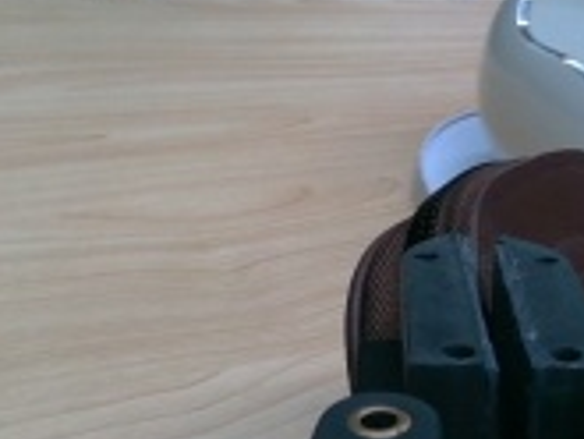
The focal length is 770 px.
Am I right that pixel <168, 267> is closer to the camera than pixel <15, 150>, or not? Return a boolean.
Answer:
True
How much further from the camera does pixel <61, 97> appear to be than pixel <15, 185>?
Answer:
2.5 in
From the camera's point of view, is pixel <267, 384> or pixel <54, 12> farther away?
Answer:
Pixel <54, 12>
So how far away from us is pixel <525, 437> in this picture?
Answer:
3.0 in
